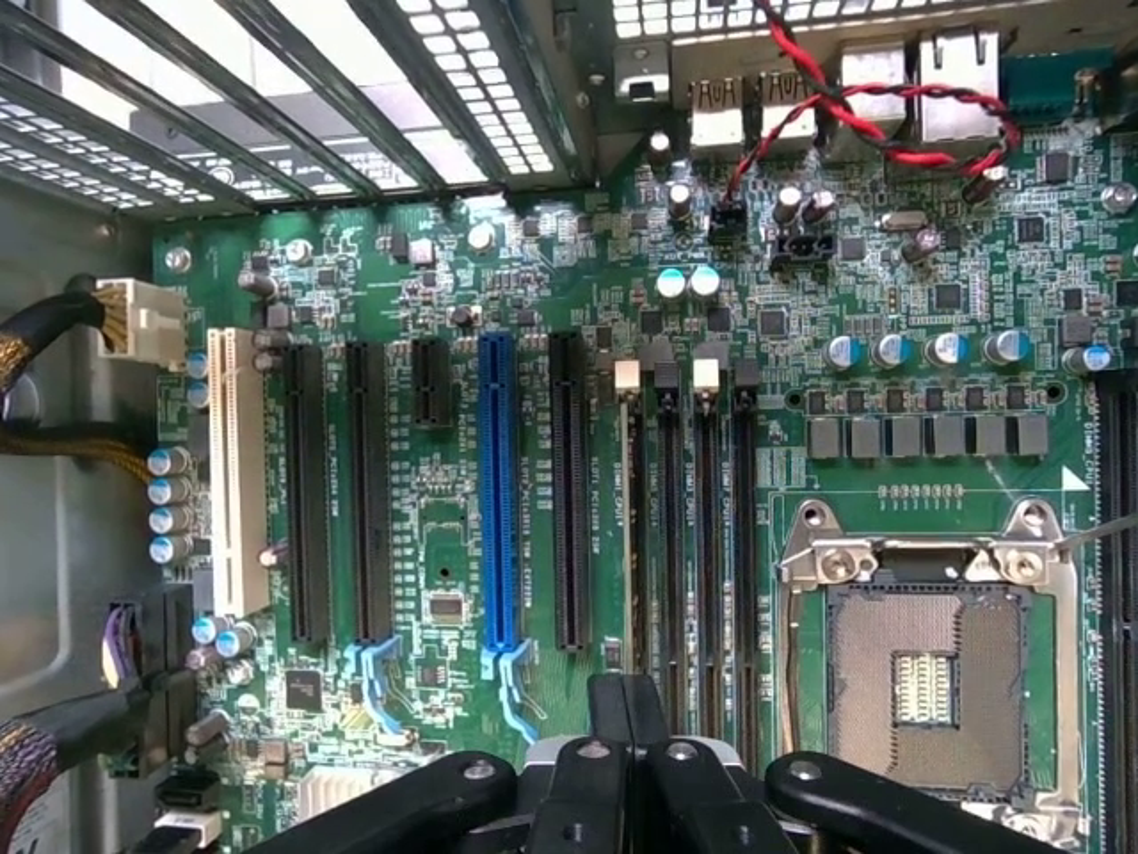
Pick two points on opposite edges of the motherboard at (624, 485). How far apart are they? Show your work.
True size ≈ 27.1 cm
Edges: (164, 485), (1099, 487)
Size in the image = √((1099 - 164)² + (487 - 485)²) = 935 px
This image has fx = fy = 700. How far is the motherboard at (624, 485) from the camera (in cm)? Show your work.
Distance = focal length × true size / size in the image = 700 × 27.1 / 935 = 20.3 cm
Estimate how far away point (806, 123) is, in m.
0.180
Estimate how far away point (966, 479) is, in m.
0.189
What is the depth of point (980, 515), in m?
0.189
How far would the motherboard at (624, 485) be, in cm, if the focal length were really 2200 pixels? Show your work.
Distance = focal length × true size / size in the image = 2200 × 27.1 / 935 = 63.8 cm
